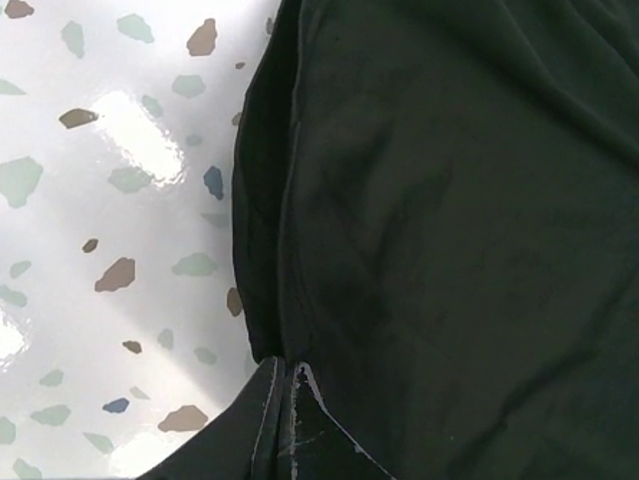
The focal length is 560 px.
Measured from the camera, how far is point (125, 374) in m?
0.25

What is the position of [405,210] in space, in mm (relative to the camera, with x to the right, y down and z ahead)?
(46, -15, 300)

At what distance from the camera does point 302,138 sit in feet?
0.93

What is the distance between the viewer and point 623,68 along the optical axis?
0.35 m

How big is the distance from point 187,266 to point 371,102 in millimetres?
127

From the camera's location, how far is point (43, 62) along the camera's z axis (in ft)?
0.81

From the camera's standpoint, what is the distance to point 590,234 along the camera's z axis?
340mm

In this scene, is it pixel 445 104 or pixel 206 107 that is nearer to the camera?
pixel 206 107

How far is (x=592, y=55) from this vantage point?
1.124 feet

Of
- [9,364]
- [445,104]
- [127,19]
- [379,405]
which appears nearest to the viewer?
[9,364]

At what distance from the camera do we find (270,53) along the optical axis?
27.9 centimetres

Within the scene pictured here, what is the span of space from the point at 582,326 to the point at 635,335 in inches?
1.69

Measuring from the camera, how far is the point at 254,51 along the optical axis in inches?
10.99

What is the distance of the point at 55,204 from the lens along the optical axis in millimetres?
246

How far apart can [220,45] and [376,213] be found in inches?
4.43

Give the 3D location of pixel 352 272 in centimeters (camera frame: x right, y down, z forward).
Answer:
(1.7, 1.7, 28.7)

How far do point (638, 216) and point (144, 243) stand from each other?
0.973 ft

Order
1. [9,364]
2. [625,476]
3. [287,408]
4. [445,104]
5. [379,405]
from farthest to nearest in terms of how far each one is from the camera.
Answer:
[625,476] → [445,104] → [379,405] → [9,364] → [287,408]

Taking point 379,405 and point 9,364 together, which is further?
point 379,405

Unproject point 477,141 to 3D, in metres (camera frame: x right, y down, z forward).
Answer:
(0.088, -0.054, 0.316)

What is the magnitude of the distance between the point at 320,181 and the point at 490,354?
137 mm

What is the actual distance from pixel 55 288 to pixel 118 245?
0.108 feet

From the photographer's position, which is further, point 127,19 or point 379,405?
point 379,405
